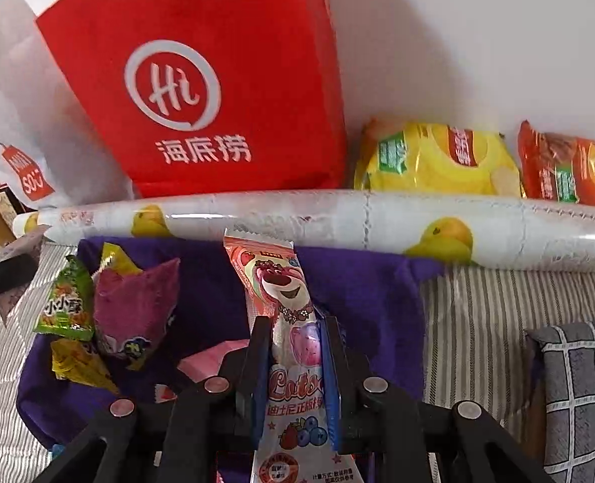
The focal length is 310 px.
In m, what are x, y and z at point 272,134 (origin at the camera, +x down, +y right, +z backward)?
(-0.082, -0.019, -0.226)

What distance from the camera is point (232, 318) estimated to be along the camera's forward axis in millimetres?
244

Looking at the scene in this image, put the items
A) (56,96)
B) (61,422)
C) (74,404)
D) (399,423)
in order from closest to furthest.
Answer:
(399,423)
(61,422)
(74,404)
(56,96)

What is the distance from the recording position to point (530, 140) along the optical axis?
0.837 feet

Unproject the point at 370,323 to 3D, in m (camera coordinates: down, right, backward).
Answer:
(0.059, 0.053, -0.212)

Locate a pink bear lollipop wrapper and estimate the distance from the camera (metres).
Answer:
[290,347], 0.107 metres

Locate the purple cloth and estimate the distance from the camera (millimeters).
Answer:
[210,287], 263 millimeters

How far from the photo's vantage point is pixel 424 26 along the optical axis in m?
0.228

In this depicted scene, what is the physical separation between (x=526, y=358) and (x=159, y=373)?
30.2 centimetres

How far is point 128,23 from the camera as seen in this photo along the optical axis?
0.153 metres

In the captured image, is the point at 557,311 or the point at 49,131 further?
the point at 49,131

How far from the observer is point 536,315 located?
201 millimetres

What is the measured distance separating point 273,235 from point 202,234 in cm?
6.4

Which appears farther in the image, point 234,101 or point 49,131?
point 49,131

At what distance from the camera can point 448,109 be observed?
29.2 cm

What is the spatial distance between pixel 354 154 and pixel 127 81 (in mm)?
238

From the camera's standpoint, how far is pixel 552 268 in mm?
204

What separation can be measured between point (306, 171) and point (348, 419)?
21.0cm

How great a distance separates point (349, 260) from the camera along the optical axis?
0.227 m
